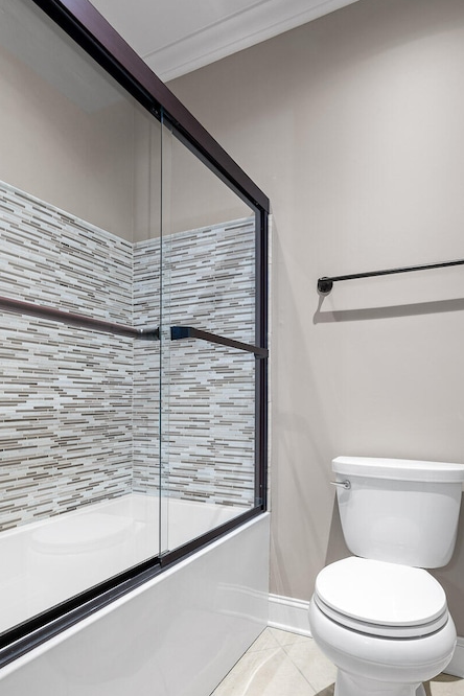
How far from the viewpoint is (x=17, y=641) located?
853mm

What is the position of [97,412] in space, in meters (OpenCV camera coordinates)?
(-0.43, 0.21, 1.56)

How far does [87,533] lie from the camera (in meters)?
1.47

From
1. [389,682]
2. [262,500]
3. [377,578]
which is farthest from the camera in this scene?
[262,500]

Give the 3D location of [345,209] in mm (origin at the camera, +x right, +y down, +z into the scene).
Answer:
(436, -525, 1978)

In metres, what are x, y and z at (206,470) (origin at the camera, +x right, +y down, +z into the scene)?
(-0.09, 0.44, 1.74)

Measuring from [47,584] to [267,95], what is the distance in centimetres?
201

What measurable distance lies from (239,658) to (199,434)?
0.83 metres

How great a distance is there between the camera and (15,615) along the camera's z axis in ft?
3.14

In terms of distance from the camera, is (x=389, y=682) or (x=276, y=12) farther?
(x=276, y=12)

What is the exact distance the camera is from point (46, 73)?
1.29 meters

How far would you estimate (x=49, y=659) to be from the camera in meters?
0.86

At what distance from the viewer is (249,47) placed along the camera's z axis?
225 centimetres

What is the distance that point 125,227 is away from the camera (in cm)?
155

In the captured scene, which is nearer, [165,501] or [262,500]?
[165,501]

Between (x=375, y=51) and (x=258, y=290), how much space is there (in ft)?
3.17

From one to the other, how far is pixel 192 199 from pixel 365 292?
72cm

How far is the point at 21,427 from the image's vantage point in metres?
1.48

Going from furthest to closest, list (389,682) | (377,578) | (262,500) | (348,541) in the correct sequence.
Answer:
(262,500)
(348,541)
(377,578)
(389,682)

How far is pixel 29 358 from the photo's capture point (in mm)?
1401

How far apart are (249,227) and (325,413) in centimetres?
80

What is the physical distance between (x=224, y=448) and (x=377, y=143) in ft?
4.18
